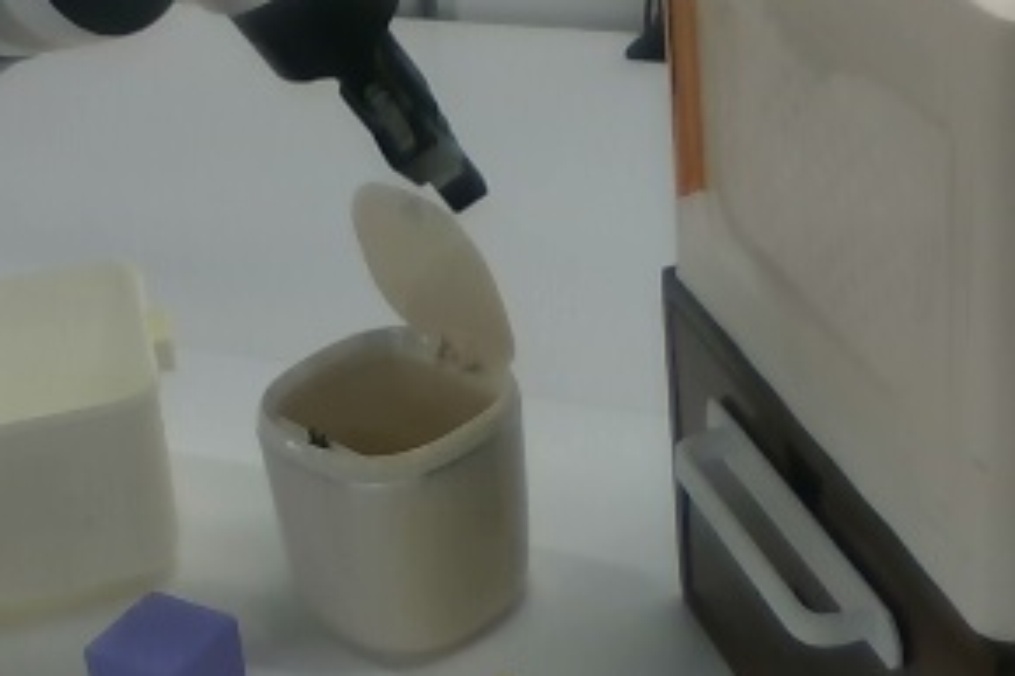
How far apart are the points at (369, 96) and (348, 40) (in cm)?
3.2
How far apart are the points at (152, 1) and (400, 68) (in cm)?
18.4
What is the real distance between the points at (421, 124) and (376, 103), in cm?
2.4
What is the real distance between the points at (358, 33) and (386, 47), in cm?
6.0
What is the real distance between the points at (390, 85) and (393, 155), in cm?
3.3
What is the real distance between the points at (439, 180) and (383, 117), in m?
0.078
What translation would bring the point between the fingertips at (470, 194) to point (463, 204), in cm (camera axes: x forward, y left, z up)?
-1.2, 0.4, -0.7
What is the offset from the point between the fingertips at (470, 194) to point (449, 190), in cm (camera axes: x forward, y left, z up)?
-2.2, 1.2, -0.1
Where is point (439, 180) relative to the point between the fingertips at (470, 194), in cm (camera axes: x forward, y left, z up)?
-2.7, 1.7, 0.3
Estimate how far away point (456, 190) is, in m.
1.080
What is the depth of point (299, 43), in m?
0.980
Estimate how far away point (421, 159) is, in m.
1.021
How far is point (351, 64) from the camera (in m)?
0.990
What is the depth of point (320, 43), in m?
0.981
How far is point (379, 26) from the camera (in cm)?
98.8
